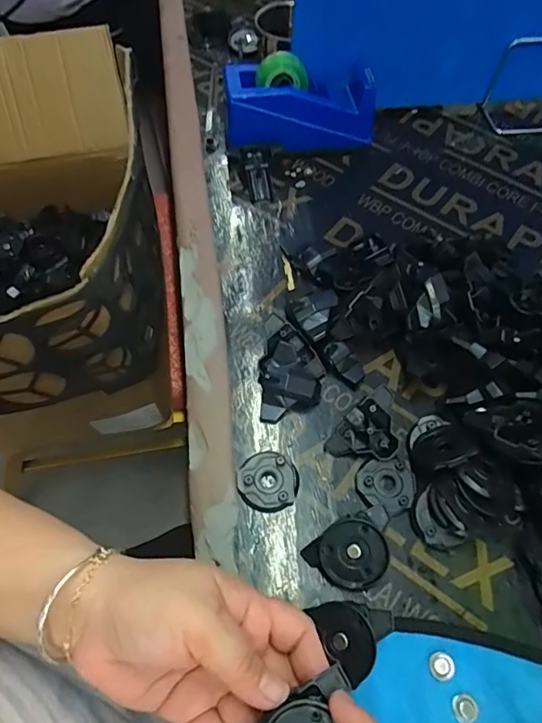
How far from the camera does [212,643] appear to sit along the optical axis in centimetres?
23.6

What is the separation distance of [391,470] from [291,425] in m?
0.079

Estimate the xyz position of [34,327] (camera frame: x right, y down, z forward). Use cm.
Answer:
(-19.4, -2.7, 41.8)

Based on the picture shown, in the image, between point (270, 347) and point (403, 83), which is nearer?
point (270, 347)

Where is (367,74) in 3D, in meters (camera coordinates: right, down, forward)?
(0.092, -0.272, 0.485)

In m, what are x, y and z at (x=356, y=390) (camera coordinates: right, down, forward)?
(0.067, 0.023, 0.400)

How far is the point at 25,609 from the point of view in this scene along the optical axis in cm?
25.5

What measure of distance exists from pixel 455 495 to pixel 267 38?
1.554 ft

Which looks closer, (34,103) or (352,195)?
(352,195)

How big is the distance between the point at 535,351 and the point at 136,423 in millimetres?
451

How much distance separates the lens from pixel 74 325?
0.438 metres

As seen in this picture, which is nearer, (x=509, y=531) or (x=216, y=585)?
(x=216, y=585)

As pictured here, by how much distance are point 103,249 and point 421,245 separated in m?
0.268

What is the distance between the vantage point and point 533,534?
1.093 ft

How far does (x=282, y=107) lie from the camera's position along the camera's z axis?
47.7 cm

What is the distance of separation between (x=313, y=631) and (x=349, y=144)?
0.437 m

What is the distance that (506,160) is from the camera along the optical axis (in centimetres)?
52.4

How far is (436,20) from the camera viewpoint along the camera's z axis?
0.506m

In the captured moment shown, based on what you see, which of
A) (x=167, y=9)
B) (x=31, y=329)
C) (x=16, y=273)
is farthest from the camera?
(x=16, y=273)

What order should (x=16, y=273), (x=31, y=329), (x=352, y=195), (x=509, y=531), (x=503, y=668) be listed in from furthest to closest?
(x=16, y=273) → (x=352, y=195) → (x=31, y=329) → (x=509, y=531) → (x=503, y=668)

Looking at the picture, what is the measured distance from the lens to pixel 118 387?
0.543 m

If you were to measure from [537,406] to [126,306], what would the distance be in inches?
13.88

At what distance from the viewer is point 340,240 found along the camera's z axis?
0.469 meters
